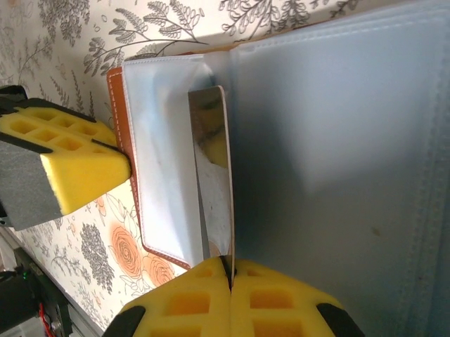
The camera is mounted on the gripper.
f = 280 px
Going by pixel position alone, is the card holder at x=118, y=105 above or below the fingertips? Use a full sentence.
The card holder at x=118, y=105 appears above the fingertips in the image.
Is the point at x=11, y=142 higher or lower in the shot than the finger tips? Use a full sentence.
In the shot, the point at x=11, y=142 appears higher than the finger tips.
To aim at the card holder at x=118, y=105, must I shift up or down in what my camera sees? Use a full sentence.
To point right at the card holder at x=118, y=105, the image-frame shift for the gripper is up.
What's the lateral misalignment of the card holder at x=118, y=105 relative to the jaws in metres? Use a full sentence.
Taken left-right from the claw, the card holder at x=118, y=105 is located 0.055 metres left.
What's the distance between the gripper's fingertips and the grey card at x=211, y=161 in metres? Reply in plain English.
Straight-line range from the fingertips to the grey card at x=211, y=161: 0.038 metres.
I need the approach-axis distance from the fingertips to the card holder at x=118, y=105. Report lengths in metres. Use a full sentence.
Projected onto the approach axis, the distance from the fingertips to the card holder at x=118, y=105 comes to 0.069 metres.
